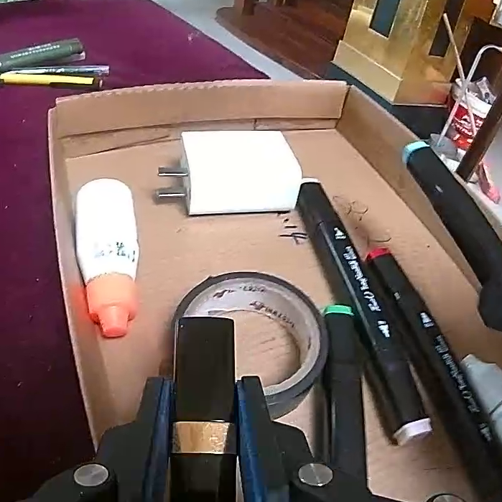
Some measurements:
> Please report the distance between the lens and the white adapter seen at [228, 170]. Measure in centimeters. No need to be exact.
~21 cm
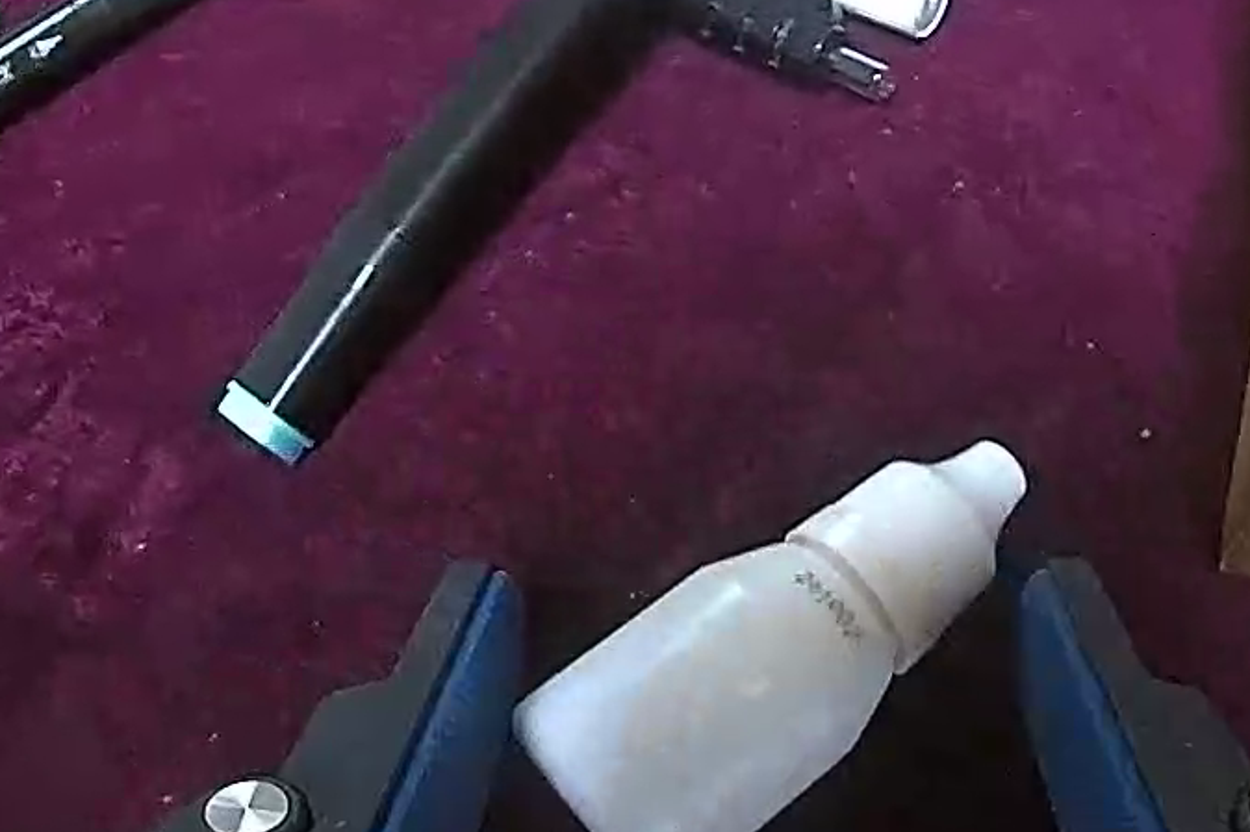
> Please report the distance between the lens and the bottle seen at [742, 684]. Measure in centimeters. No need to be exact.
~10 cm
